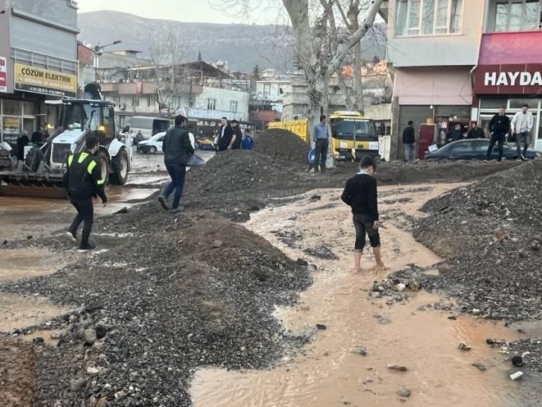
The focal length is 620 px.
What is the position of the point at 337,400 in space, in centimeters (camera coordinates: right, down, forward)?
(49, 145, 461)

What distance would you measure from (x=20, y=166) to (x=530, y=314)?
13.3 m

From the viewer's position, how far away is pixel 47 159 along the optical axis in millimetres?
16122

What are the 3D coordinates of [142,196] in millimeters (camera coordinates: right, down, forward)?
(-3473, -187, 16723)

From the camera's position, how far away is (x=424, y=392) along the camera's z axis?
4784 mm

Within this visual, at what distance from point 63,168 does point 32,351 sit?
12.1m

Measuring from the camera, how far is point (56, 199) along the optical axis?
15.7 metres

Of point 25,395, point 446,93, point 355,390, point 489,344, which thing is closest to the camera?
point 25,395

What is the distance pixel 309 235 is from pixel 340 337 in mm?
4476

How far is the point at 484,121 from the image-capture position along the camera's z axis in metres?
27.6

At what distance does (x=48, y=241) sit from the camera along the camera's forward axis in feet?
31.9

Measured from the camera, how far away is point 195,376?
483cm

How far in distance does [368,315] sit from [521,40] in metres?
23.4

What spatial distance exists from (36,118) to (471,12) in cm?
2020

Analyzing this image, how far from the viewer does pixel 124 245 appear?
9036mm

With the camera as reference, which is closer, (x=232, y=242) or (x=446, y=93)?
(x=232, y=242)

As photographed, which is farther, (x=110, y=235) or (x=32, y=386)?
(x=110, y=235)

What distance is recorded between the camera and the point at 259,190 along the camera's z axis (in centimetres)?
1579

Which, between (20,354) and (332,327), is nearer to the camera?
(20,354)

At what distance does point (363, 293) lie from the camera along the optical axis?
7.32 meters

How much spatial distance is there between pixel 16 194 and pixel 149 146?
80.7 ft

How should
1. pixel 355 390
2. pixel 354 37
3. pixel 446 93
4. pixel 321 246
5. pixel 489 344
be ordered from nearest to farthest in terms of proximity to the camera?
pixel 355 390, pixel 489 344, pixel 321 246, pixel 354 37, pixel 446 93

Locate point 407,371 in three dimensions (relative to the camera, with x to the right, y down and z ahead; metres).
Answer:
(1.11, 1.38, 5.16)
